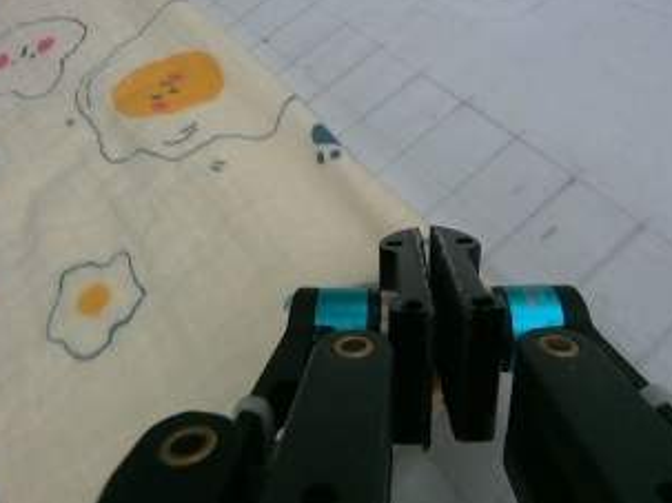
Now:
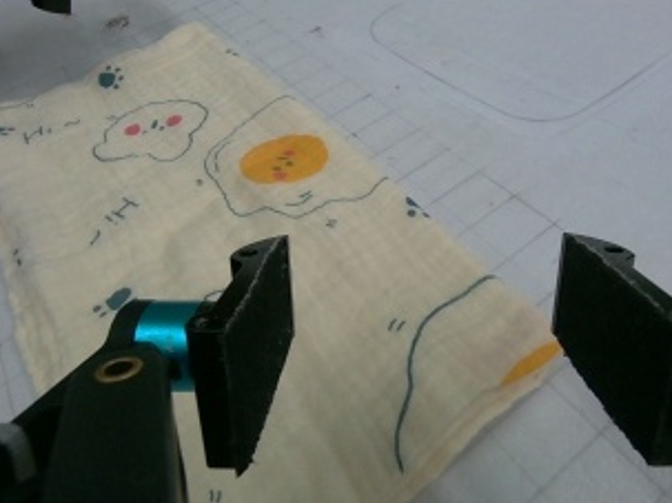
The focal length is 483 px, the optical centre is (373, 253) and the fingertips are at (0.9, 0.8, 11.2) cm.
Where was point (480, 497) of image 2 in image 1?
out of view
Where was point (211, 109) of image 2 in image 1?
[92, 26]
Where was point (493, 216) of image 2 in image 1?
[435, 133]
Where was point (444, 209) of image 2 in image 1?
[372, 129]
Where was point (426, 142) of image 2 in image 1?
[354, 40]
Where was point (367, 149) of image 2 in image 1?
[279, 58]
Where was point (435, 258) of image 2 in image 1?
[346, 207]
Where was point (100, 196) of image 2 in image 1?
out of view
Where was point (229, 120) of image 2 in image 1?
[110, 38]
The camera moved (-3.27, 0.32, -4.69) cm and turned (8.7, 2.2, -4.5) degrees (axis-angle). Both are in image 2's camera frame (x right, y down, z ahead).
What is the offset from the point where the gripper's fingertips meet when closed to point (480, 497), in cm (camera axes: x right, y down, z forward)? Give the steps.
Match in image 1: out of view, so can't triangulate
Depth ≈ 12.8 cm
Right of the camera = (x - centre x) · depth / focal length = (480 - 373) · 12.8 / 483 = 2.8 cm
Down from the camera = (y - centre y) · depth / focal length = (497 - 253) · 12.8 / 483 = 6.5 cm
Offset = (right, down, depth) - fingertips = (2.8, 6.5, 12.8) - (0.9, 0.8, 11.2) = (1.9, 5.7, 1.6) cm
Would the fingertips close on that exact spot? no
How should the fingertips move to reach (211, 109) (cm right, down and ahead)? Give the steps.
Match in image 1: (92, 26)
Lens distortion: small
Without the rotation = (92, 26) rotated by (-8.7, -2.2, 4.5) degrees = (100, 86)
Disparity in x = 100 - 211 = -111 px
Pixels from centre = 100 - 373 = -273 px
Depth = (focal length · move right - pixels from centre · move ahead) / disparity = (483 · (-3.27) - (-273) · (-4.69)) / (-111) = (-1579.41 - 1280.37) / (-111) = -2859.78 / (-111) = 25.8 cm
Right of the camera = (x - centre x) · depth / focal length = (211 - 373) · 25.8 / 483 = -8.7 cm
Down from the camera = (y - centre y) · depth / focal length = (109 - 253) · 25.8 / 483 = -7.7 cm
Offset = (right, down, depth) - fingertips = (-8.7, -7.7, 25.8) - (0.9, 0.8, 11.2) = (-9.6, -8.5, 14.6) cm
Would the fingertips close on that exact spot? no
